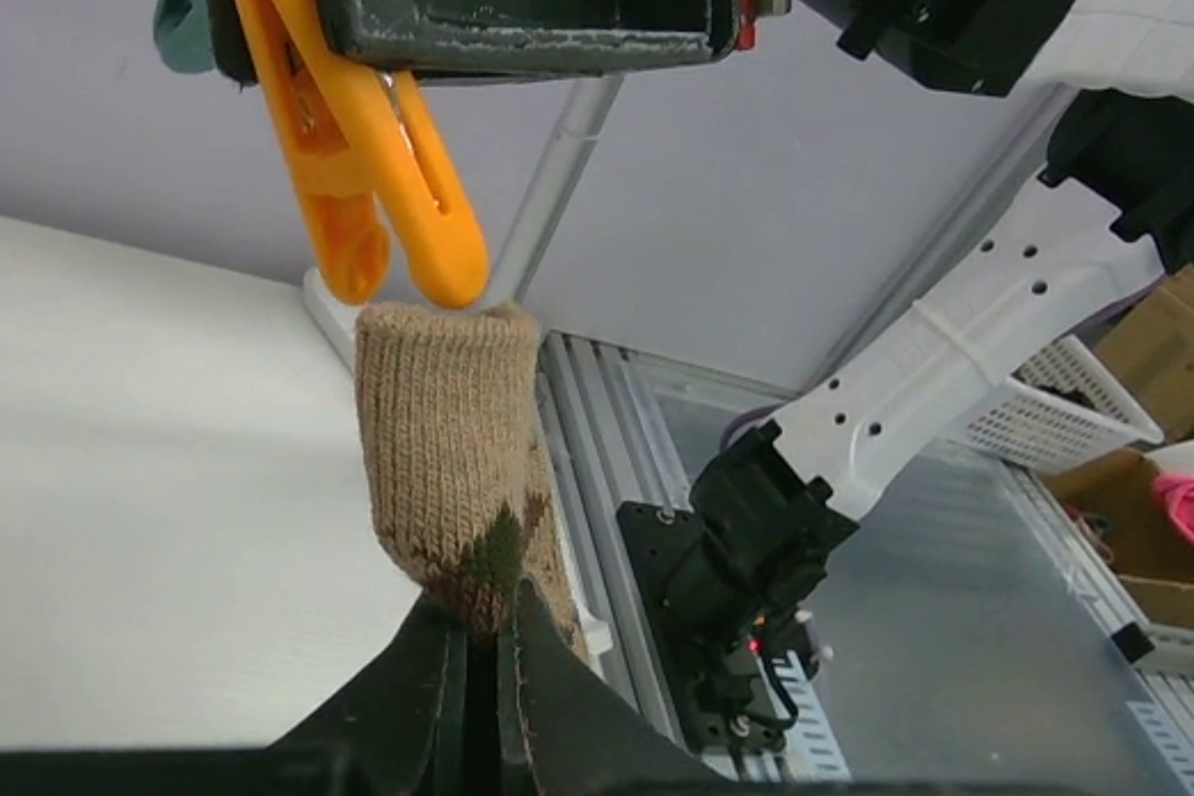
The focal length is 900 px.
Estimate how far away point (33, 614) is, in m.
0.439
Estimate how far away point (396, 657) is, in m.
0.105
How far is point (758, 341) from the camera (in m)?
0.864
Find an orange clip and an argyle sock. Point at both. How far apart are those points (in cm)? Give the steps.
Orange clip: at (385, 186), depth ≈ 12.1 cm
Argyle sock: at (447, 447), depth ≈ 11.2 cm
Offset across the image ≈ 3.7 cm
Depth offset = 12.1 - 11.2 = 0.9 cm
Straight-line distance = √(offset across the image² + depth offset²) = √(3.7² + 0.9²) = 3.8 cm
